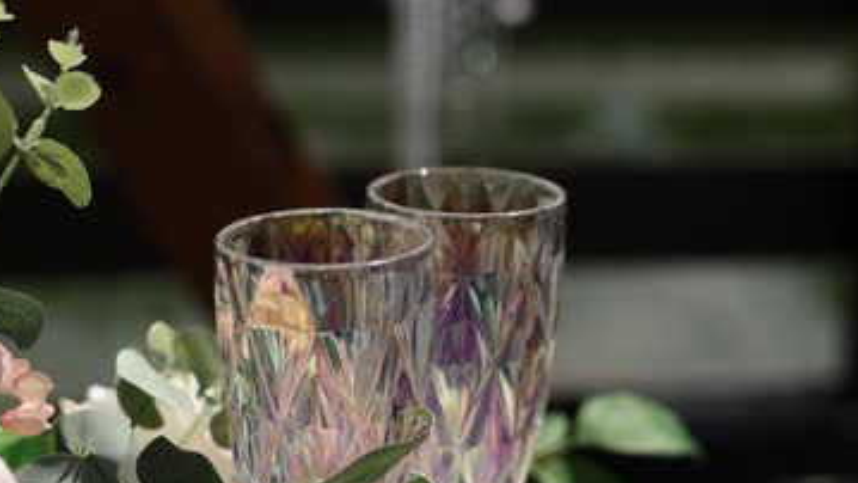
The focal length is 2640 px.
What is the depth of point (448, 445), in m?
1.017
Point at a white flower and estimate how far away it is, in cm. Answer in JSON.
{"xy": [170, 429], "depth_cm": 97.4}
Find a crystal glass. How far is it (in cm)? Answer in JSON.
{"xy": [483, 340], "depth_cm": 100.5}
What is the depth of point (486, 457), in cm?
102.9
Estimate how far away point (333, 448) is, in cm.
92.5
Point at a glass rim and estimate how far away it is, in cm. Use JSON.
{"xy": [326, 266], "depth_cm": 89.3}
